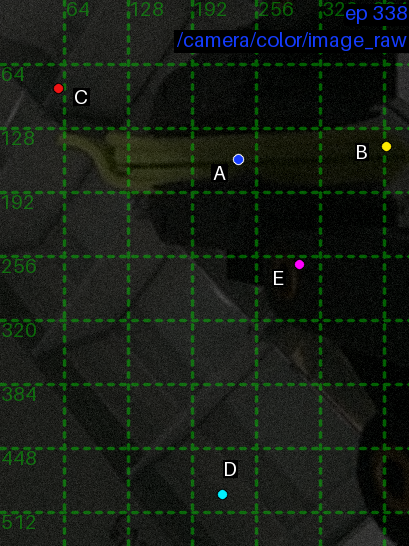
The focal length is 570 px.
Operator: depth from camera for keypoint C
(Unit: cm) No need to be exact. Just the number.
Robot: 17
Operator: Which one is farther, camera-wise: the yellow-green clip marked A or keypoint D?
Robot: keypoint D
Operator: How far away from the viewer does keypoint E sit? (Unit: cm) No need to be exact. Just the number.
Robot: 7
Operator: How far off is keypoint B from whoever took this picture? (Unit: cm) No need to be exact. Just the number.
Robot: 9
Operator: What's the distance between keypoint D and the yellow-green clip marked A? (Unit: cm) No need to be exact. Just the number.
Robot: 15
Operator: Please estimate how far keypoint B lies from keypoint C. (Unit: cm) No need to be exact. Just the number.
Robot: 12
